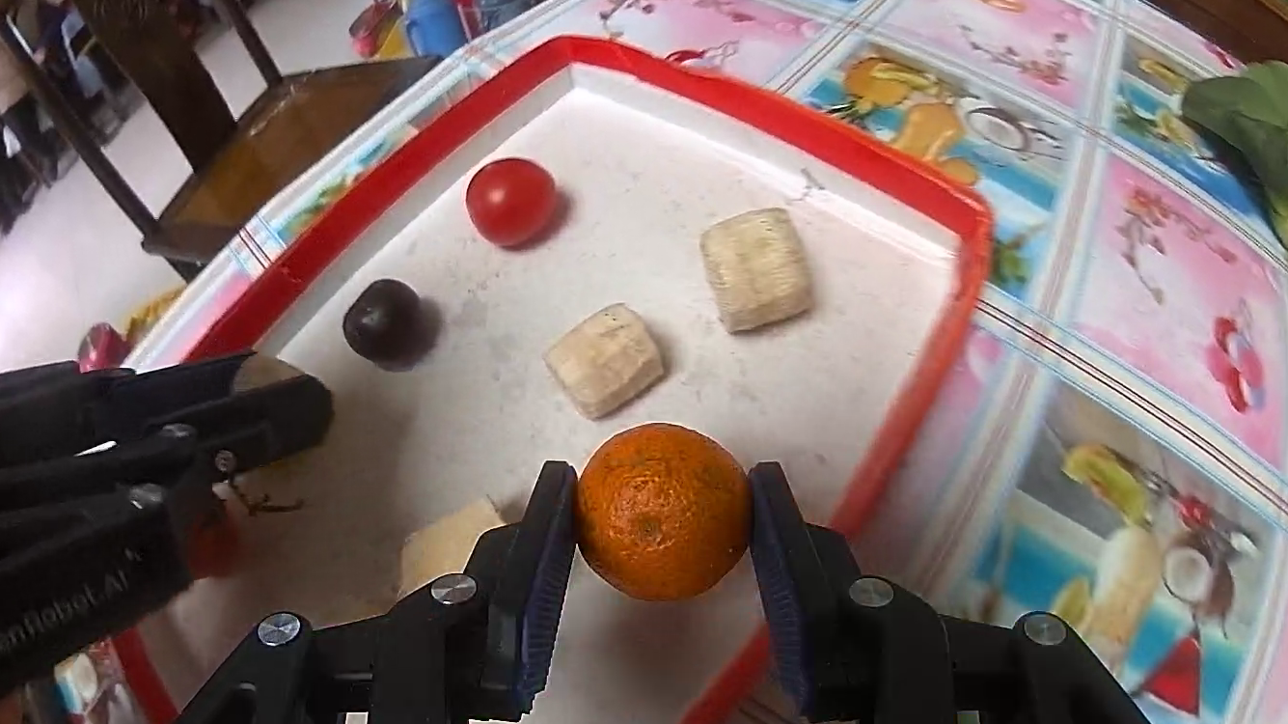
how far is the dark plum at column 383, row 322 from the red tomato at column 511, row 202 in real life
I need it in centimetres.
5.8 centimetres.
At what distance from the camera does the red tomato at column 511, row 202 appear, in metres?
0.191 metres.
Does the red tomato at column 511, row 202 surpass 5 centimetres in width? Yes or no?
No.
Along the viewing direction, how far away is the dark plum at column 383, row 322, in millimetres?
172 millimetres.
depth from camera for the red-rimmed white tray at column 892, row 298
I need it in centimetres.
18.3 centimetres.
